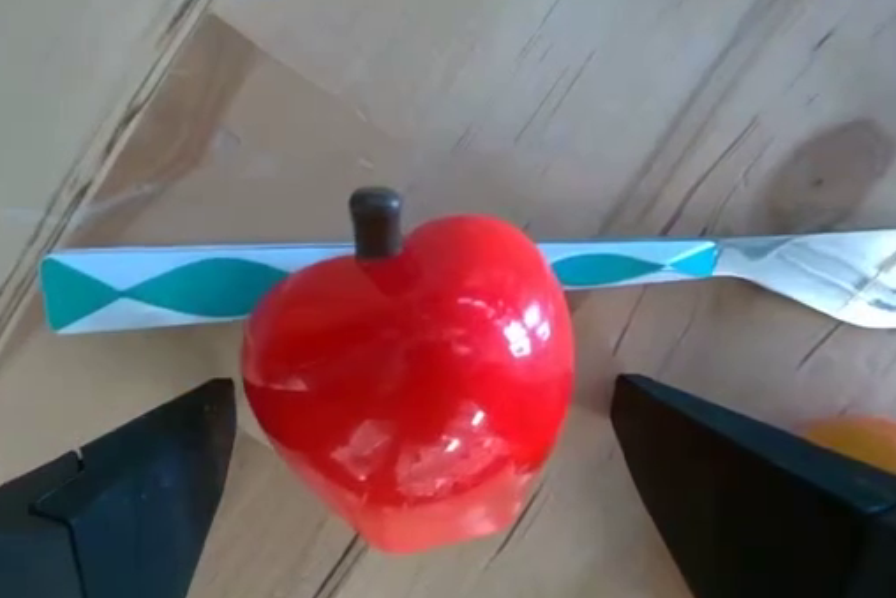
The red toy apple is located 3.0 centimeters from the end effector's fingertips.
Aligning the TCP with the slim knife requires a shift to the left.
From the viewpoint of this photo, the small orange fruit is 9.4 centimeters away.
